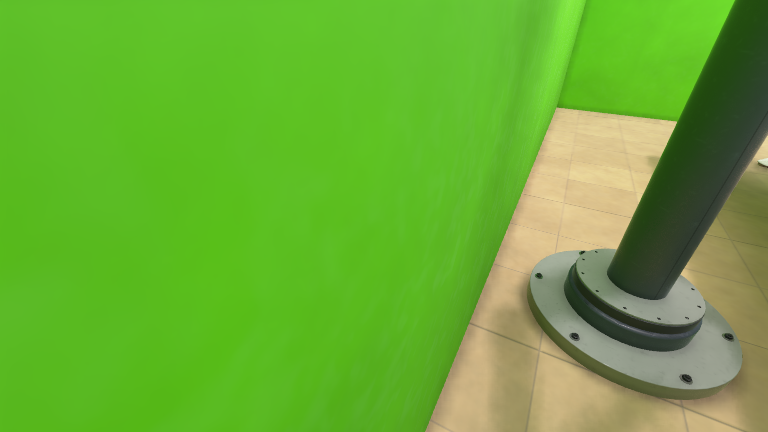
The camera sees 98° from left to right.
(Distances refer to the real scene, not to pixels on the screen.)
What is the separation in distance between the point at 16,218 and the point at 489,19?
38.5cm

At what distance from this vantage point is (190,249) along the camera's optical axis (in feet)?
0.345

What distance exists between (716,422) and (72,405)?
1.172 meters

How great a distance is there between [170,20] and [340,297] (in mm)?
160

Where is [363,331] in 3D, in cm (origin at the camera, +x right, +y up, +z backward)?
(-1.6, -8.8, -25.5)

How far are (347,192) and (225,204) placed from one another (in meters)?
0.077

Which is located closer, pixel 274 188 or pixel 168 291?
pixel 168 291

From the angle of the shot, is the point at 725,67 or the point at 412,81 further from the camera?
the point at 725,67

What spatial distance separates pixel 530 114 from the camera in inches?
39.94

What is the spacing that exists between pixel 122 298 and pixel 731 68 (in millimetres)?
975

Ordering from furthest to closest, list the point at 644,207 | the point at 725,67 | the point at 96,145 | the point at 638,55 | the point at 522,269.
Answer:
the point at 638,55 > the point at 522,269 > the point at 644,207 > the point at 725,67 > the point at 96,145

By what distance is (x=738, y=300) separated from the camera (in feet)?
3.605

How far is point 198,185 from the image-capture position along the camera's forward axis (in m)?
0.102

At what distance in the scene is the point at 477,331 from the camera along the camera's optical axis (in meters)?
0.982

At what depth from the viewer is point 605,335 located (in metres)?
0.918

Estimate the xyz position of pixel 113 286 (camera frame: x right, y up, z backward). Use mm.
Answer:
(-71, -19, -88)

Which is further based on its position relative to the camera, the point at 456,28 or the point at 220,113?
the point at 456,28

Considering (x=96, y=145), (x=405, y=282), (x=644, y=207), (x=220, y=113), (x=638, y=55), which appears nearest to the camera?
(x=96, y=145)

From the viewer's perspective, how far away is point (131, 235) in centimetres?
8.8

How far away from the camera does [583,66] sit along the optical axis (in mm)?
3052

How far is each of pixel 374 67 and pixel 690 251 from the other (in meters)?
1.014

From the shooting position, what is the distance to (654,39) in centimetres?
274.6

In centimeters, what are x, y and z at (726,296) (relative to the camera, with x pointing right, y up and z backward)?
(114.6, -26.9, -111.4)
